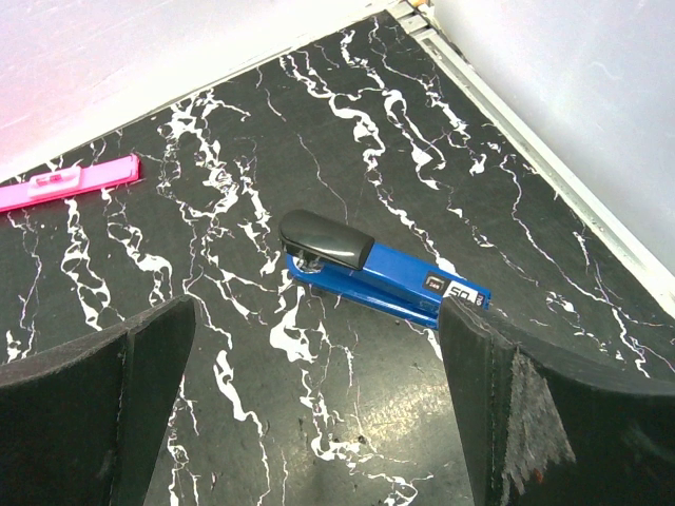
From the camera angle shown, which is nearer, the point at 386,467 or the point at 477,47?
the point at 386,467

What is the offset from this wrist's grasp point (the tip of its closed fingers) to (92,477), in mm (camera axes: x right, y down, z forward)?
(-42, 28, -66)

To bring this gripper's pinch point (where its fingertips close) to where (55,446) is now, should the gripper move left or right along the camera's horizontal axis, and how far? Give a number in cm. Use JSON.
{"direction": "left", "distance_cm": 4.1}

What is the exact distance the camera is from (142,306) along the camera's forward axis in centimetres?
33.0

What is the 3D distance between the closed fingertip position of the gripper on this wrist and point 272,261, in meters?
0.188

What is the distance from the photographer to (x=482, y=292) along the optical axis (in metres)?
0.262

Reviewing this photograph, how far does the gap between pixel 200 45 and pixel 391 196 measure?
26.3 centimetres

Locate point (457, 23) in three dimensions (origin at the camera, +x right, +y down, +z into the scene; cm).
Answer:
(12.7, -24.9, 43.8)

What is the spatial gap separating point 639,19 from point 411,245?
0.206m

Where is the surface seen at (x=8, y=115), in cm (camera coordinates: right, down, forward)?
(-31.6, -13.6, 39.4)

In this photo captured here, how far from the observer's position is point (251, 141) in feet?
1.286

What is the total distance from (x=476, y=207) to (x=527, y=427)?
10.46 inches

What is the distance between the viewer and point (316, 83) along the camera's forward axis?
415 millimetres

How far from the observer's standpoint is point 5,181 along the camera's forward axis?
41.7 centimetres

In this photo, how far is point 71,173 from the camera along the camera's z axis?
15.29 inches

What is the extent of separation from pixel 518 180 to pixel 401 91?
0.143 metres

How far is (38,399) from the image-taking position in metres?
0.068

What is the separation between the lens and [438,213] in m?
0.330

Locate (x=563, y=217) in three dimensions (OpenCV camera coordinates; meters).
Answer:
(0.171, -0.030, 0.313)

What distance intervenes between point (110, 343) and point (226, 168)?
0.310m

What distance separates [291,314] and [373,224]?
97mm

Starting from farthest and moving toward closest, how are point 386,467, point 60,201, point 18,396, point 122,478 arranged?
point 60,201
point 386,467
point 122,478
point 18,396

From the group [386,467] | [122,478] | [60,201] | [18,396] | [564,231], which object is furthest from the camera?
[60,201]

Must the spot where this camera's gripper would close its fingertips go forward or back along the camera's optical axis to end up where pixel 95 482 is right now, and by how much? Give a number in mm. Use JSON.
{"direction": "back", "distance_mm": 65}

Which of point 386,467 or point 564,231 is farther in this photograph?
point 564,231

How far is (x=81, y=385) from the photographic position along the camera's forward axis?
0.260 feet
